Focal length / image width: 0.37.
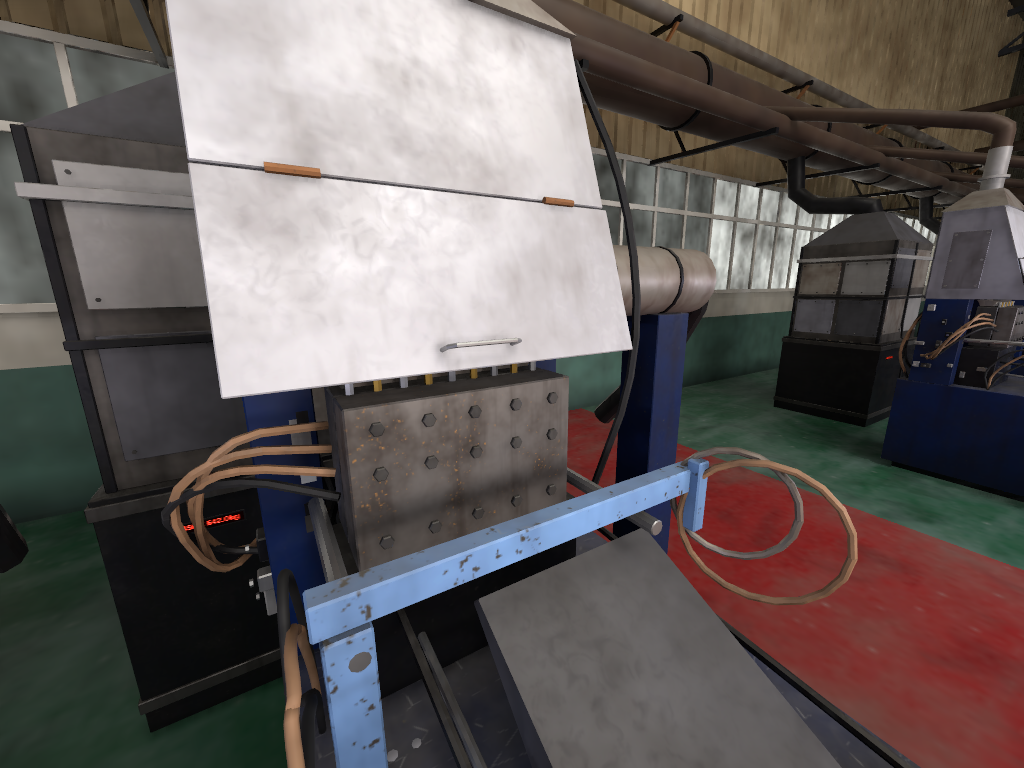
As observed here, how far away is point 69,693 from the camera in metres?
1.69

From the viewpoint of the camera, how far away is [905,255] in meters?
4.40

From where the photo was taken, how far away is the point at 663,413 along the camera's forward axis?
1500 mm

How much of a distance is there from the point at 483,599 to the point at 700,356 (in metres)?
6.82

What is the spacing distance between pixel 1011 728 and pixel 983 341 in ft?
9.54

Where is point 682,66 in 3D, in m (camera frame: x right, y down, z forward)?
(1.553, -2.891, 3.737)

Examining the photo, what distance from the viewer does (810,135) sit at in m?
4.35

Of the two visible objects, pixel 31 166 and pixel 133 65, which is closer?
pixel 31 166

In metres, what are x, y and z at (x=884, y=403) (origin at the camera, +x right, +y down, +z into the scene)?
(4.426, 0.232, 4.876)

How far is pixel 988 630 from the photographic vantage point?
1945 mm

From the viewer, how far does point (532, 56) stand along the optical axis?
33.32 inches

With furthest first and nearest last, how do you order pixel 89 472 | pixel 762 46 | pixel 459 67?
pixel 762 46 → pixel 89 472 → pixel 459 67

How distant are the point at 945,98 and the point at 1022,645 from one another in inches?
536.44

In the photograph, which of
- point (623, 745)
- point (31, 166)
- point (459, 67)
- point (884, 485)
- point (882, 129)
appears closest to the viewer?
point (623, 745)

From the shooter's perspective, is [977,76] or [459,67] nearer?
[459,67]

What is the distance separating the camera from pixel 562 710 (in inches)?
23.11

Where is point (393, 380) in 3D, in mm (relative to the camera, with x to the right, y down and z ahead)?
(-234, -7, 812)

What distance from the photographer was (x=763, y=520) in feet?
9.41

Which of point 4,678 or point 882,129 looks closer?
point 4,678

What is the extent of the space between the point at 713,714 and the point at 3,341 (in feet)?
14.13

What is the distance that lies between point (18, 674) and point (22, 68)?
11.214ft

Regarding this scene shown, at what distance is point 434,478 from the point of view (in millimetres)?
757

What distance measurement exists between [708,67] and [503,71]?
14.294ft
